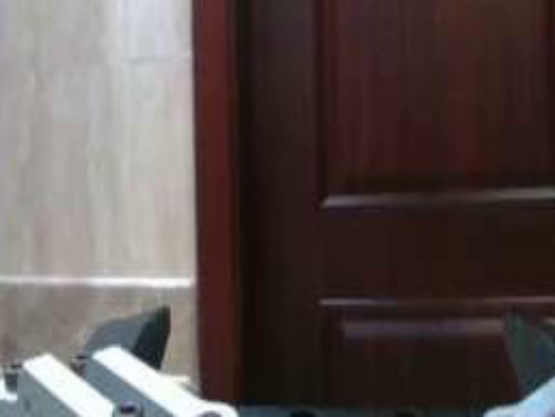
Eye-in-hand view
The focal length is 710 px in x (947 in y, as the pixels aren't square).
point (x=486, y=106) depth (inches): 48.6
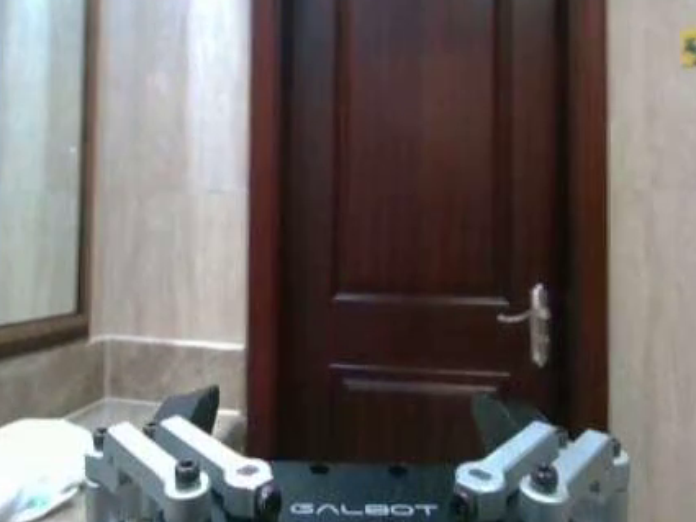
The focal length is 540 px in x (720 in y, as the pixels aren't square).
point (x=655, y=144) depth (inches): 48.7
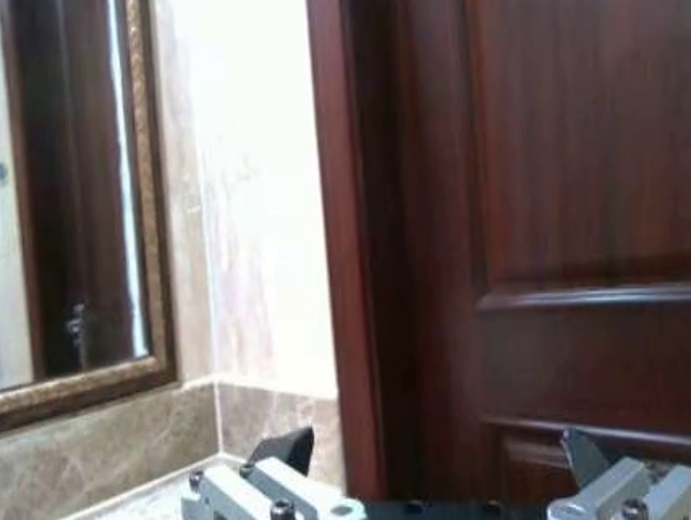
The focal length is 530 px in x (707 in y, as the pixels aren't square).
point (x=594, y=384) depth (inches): 26.7
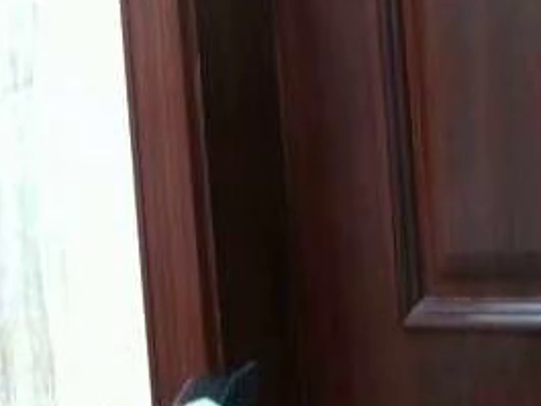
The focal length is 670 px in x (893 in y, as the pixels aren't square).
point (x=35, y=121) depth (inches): 30.5
